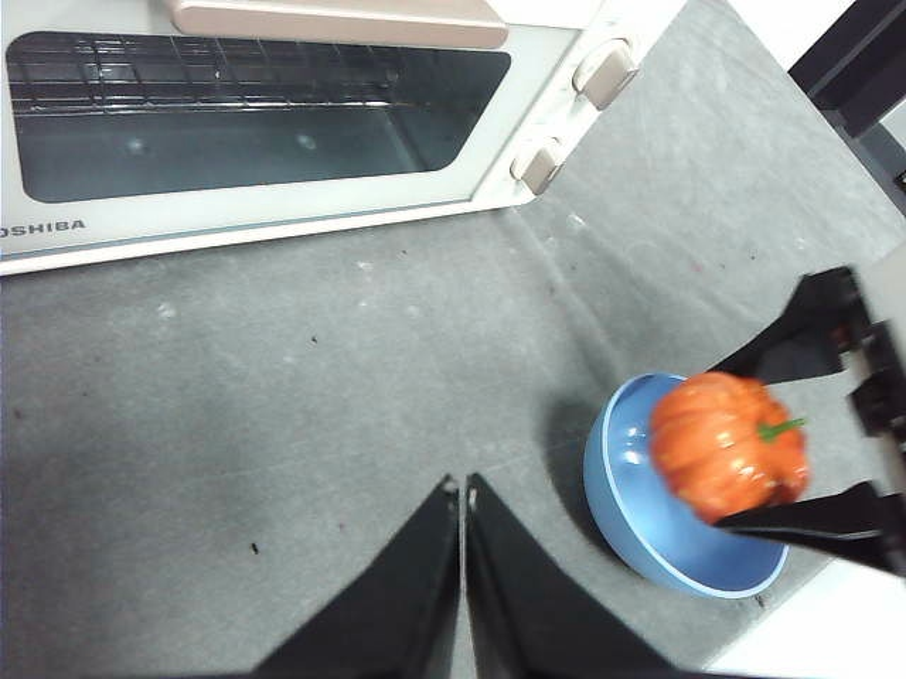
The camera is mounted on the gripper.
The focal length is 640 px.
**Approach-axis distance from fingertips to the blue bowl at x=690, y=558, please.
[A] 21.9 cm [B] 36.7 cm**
A

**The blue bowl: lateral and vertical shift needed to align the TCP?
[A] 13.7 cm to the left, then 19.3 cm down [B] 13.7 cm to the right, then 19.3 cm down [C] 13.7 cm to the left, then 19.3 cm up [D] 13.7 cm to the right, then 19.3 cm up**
B

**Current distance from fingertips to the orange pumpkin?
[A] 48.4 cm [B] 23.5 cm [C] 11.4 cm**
B

